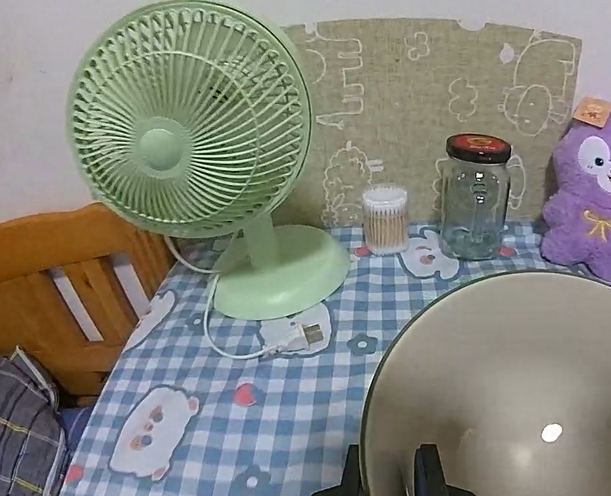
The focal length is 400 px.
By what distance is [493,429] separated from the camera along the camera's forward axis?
0.133 m

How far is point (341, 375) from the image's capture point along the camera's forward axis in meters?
0.339

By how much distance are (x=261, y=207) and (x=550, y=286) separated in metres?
0.267

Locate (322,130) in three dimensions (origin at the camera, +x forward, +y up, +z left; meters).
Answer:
(0.503, 0.152, -0.017)

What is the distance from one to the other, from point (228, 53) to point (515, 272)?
0.233m

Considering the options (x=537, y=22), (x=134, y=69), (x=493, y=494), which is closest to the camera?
(x=493, y=494)

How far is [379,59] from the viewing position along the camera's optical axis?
0.444m

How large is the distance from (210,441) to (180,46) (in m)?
0.304

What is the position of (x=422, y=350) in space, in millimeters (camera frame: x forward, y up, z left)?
(119, -32, -36)

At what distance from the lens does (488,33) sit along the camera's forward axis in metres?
0.400

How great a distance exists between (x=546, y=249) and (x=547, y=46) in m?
0.266

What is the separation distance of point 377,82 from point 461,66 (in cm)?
10.1

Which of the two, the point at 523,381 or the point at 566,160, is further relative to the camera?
the point at 566,160

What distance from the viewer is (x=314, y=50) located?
0.451m

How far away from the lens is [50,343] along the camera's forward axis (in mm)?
756

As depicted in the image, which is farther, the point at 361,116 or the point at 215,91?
the point at 361,116

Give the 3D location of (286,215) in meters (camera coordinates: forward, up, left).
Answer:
(0.574, 0.046, 0.028)

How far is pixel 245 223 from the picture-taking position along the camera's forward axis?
0.367m

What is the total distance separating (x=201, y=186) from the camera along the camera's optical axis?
0.311 meters

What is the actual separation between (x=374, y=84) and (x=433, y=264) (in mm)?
233

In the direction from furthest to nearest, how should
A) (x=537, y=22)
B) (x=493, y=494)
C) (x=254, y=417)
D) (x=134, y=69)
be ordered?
(x=537, y=22), (x=254, y=417), (x=134, y=69), (x=493, y=494)

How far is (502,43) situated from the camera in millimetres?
402

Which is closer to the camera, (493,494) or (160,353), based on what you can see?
(493,494)
